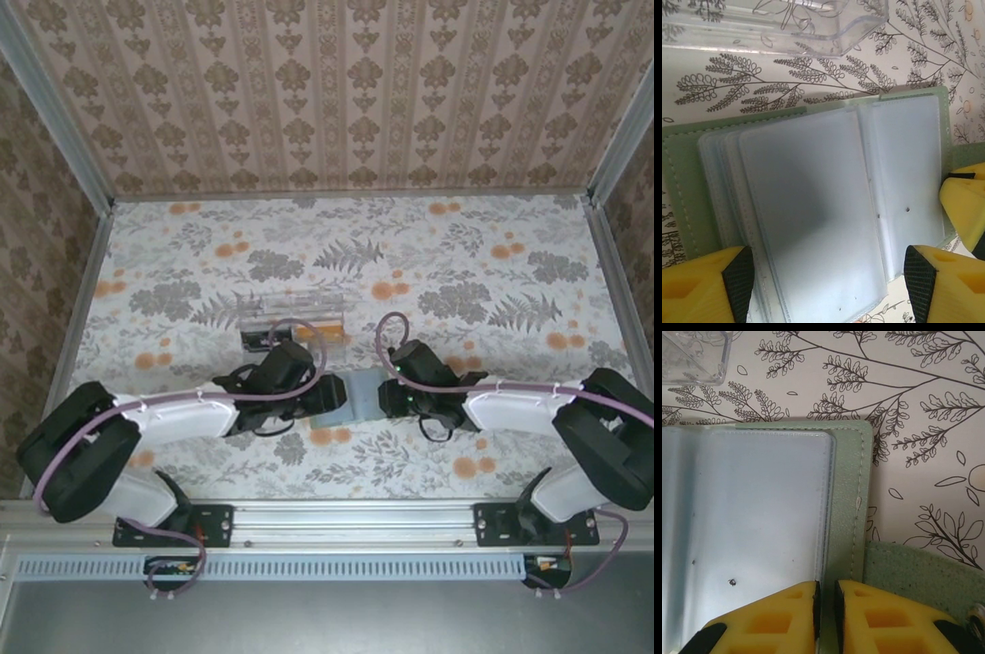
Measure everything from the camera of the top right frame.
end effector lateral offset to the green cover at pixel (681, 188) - 5.3 centimetres left.
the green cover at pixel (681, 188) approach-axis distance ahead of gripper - 0.9 centimetres.
